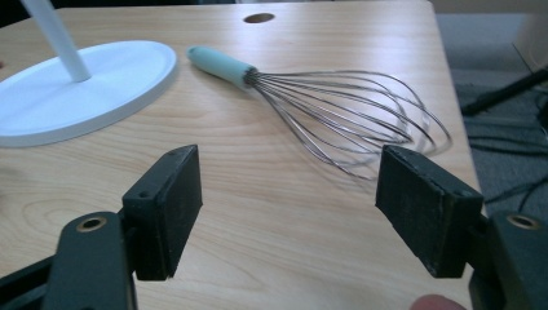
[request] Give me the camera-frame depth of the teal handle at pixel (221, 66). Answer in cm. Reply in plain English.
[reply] The teal handle at pixel (221, 66) sits about 27.5cm away.
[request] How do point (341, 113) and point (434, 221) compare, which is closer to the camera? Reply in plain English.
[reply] Point (434, 221) is nearer.
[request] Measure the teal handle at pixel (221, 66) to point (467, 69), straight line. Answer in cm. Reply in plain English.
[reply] approx 189.7cm
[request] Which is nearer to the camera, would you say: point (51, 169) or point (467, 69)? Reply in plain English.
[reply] The nearer one is point (51, 169).
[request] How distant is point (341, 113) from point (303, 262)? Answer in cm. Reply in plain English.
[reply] Roughly 13.2cm.
